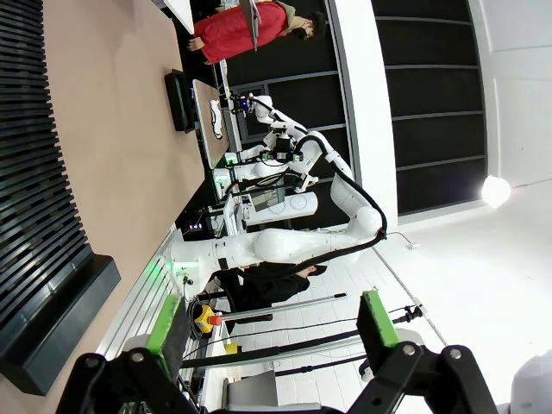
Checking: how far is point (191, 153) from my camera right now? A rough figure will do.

From the lens, point (191, 153) is about 0.96 m away.

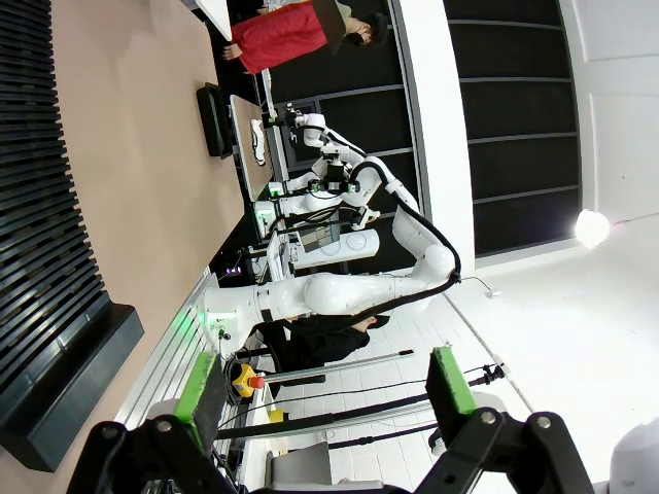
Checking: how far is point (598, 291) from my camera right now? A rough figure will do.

From the lens, point (598, 291) is about 4.01 m away.

